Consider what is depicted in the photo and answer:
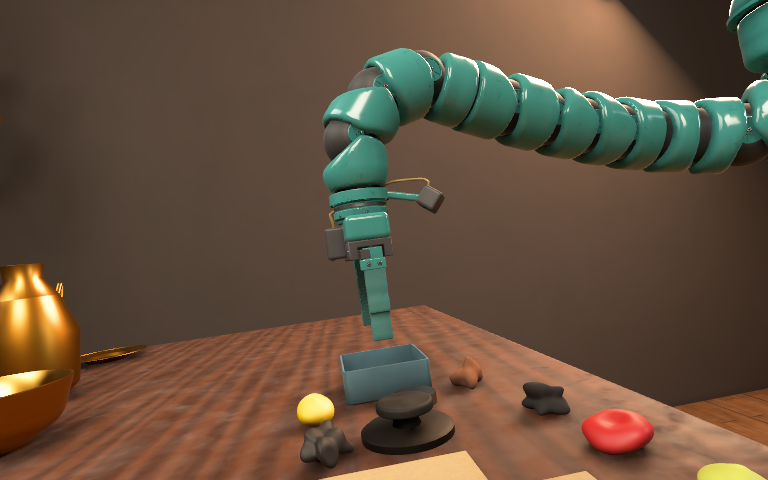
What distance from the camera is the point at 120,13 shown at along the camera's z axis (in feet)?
7.27

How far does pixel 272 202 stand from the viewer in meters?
2.26

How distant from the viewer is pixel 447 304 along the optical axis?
2355 millimetres

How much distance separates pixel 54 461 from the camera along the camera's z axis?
59.4 centimetres

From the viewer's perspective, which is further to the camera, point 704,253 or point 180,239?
point 704,253

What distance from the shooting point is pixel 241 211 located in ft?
7.36

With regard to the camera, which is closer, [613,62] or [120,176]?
[120,176]

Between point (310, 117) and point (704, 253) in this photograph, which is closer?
point (310, 117)

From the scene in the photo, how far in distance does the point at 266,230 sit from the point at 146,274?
597 mm

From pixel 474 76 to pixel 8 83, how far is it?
8.232 feet

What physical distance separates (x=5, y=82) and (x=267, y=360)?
209.9cm

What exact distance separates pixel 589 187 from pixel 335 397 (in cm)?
221.8

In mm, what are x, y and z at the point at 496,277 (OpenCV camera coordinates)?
(595, 198, 2398)

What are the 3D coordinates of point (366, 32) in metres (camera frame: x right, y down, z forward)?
(-0.092, -1.086, 2.374)

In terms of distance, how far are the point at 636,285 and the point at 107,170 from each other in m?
2.80

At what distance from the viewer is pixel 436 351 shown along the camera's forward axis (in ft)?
3.08

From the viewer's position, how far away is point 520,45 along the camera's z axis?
2.48 meters

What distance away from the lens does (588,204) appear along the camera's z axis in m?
2.49

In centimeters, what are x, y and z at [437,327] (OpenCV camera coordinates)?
(14.4, 23.6, 122.4)

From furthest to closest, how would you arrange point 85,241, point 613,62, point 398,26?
1. point 613,62
2. point 398,26
3. point 85,241

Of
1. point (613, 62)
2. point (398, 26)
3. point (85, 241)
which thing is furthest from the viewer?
point (613, 62)

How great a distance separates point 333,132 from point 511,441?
0.38 metres

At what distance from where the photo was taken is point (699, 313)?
254.3 centimetres
